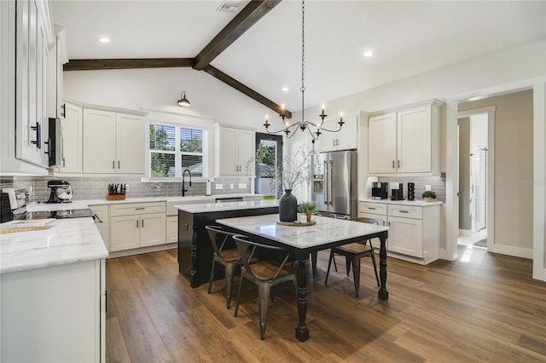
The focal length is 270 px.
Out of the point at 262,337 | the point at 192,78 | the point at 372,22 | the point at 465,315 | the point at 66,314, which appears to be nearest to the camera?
the point at 66,314

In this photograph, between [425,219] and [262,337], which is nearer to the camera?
[262,337]

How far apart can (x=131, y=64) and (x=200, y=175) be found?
90.7 inches

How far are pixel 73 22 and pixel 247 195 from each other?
3.77 metres

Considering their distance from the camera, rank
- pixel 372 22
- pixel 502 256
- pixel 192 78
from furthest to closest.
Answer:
1. pixel 192 78
2. pixel 502 256
3. pixel 372 22

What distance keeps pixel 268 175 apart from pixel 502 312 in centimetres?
462

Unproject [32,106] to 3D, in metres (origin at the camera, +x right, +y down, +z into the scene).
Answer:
(-1.26, -0.39, 1.40)

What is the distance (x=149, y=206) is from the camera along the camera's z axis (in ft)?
14.4

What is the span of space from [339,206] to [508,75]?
2.93 m

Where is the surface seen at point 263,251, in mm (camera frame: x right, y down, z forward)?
(-135, 965, 3643)

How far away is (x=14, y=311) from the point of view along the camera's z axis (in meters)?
1.04

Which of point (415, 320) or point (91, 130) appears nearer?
point (415, 320)

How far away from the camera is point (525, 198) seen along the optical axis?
4.24 meters

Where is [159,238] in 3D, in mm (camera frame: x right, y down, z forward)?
(-1917, 955, 4473)

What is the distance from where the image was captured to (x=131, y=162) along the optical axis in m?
4.43

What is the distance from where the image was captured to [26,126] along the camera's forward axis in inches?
49.6

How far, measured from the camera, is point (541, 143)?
3.22m

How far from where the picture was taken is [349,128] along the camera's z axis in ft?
15.7

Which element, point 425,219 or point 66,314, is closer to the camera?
point 66,314

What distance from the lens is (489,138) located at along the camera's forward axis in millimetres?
4586

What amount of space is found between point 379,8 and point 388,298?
3.38 m

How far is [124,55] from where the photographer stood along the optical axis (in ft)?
14.1

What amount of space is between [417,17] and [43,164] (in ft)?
13.3
